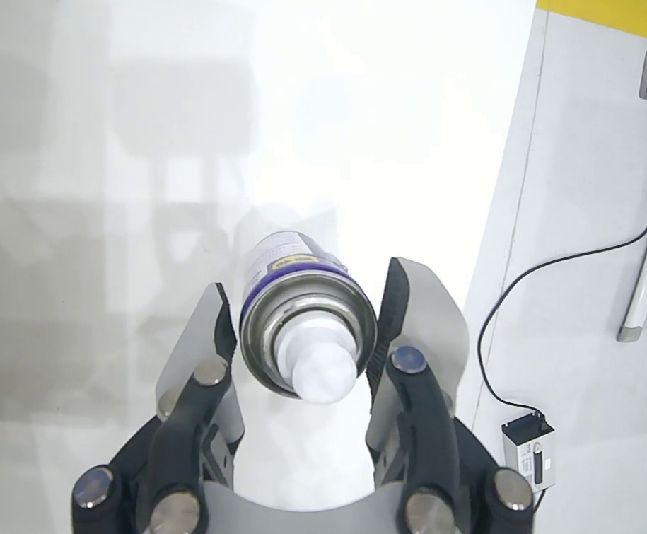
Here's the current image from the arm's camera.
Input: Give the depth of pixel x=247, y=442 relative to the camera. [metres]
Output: The camera is 0.214 m from pixel x=247, y=442.
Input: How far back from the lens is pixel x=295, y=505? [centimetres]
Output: Roughly 23.3 cm.
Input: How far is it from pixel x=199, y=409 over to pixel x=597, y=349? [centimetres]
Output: Just about 124.4 cm.
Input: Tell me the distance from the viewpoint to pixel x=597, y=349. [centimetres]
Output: Its depth is about 97.9 cm.
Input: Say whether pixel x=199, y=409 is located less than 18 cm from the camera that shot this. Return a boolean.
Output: true
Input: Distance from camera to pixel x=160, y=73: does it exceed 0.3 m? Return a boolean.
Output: false
